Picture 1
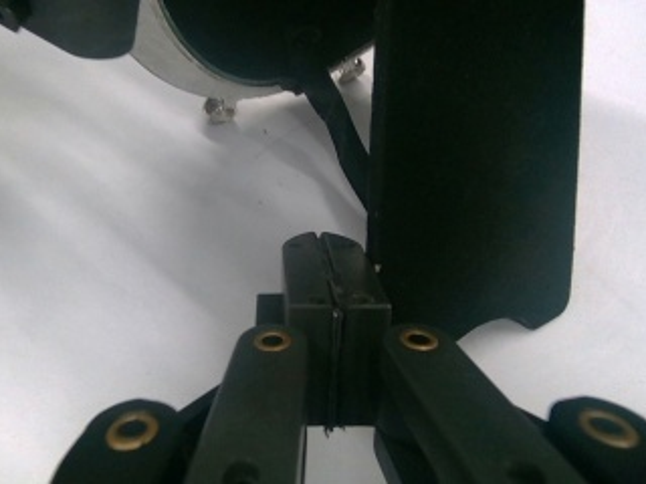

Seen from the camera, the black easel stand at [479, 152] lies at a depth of 11.2 cm.
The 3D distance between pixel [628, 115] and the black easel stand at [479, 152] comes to 11.7 cm.
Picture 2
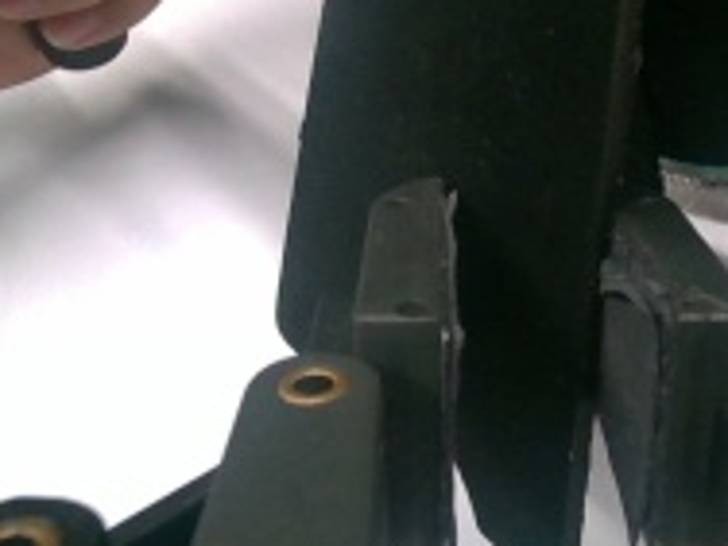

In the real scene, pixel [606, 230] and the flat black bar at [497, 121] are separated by 1.7 cm, point to point.
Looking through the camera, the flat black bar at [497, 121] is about 8.8 cm away.
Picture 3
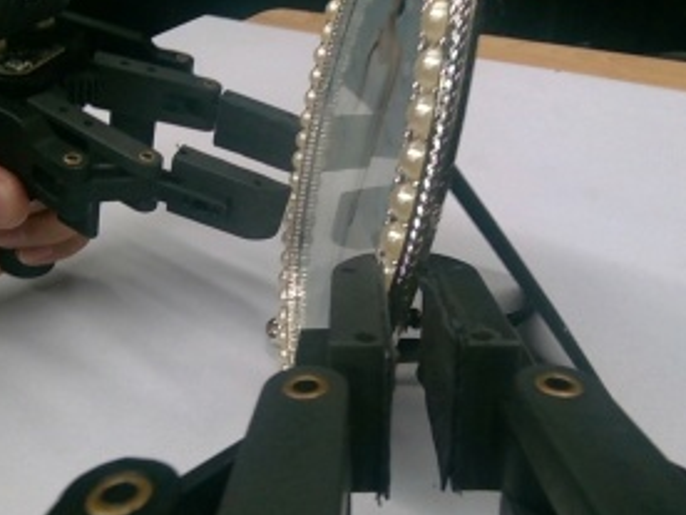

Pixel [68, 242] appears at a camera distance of 23.1 cm.
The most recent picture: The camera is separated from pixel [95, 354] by 23.7 cm.
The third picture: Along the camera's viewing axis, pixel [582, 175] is 29.5 cm out.
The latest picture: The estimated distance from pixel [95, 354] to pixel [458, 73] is 20.6 cm.
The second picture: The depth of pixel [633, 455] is 7.6 cm.
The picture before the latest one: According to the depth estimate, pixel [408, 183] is 9.8 cm from the camera.
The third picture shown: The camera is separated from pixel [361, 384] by 7.5 cm.
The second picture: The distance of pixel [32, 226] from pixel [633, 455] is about 20.6 cm.
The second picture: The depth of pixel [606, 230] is 8.1 cm.
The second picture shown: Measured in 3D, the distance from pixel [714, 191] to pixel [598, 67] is 5.4 cm.
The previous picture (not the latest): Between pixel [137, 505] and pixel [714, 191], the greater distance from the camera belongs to pixel [137, 505].
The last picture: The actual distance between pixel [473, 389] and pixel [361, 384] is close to 1.6 cm.
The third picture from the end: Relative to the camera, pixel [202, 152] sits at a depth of 15.6 cm.
